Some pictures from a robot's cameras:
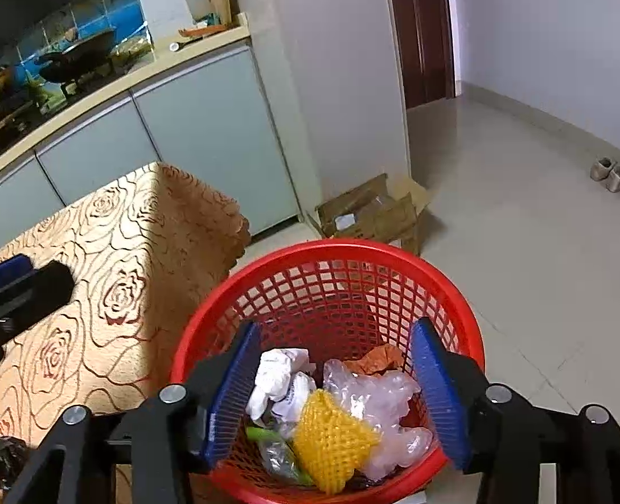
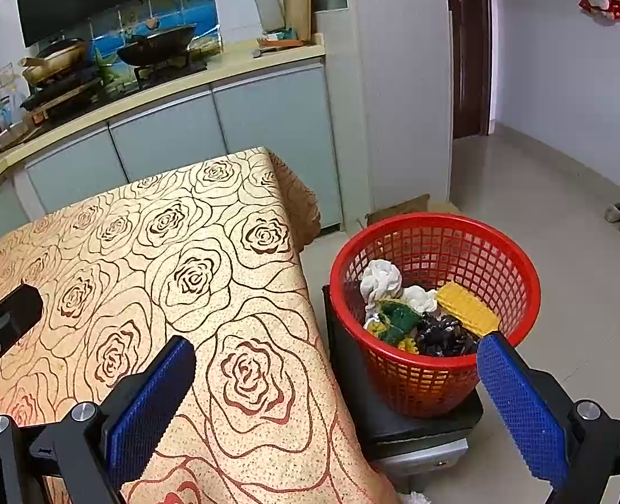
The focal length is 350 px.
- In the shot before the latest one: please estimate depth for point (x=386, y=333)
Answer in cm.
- ~31.6 centimetres
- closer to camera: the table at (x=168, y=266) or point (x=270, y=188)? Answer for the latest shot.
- the table at (x=168, y=266)
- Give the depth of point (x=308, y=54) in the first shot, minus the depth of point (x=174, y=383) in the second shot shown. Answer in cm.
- 64.0 centimetres
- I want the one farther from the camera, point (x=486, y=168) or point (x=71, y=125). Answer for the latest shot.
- point (x=486, y=168)
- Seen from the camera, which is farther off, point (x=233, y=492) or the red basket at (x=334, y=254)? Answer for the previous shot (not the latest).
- the red basket at (x=334, y=254)
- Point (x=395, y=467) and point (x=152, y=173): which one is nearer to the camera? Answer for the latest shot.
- point (x=395, y=467)
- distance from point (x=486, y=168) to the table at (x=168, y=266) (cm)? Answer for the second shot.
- ~183.5 centimetres
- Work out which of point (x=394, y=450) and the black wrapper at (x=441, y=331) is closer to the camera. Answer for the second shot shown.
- the black wrapper at (x=441, y=331)
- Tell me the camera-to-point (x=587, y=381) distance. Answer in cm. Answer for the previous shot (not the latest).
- ~66.0 centimetres
